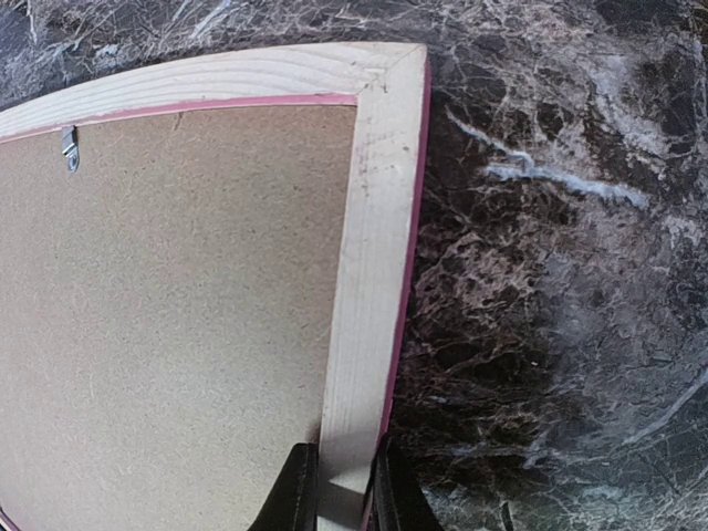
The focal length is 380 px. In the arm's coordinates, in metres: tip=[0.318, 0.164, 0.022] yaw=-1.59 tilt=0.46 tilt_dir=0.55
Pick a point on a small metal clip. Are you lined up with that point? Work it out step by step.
Small metal clip: pixel (70, 141)
Where the gripper would land: (352, 446)
Error right in the picture ≈ -0.112 m
Error up in the picture ≈ 0.102 m
Picture right, in the arm's axes = (cos(yaw), sin(yaw)) = (cos(-1.59), sin(-1.59)) = (-0.019, -1.000)
Picture up, in the arm's axes = (-sin(yaw), cos(yaw)) = (1.000, -0.019)
Move = error right * picture right + error up * picture up = -0.112 * (-0.019, -1.000) + 0.102 * (1.000, -0.019) = (0.104, 0.110) m
New position = tip + move = (0.318, 0.164) + (0.104, 0.110) = (0.422, 0.274) m
Distance to move = sqrt(0.104^2 + 0.110^2) = 0.151 m
Lined up (within 0.02 m)? 0.151 >= 0.02, so no
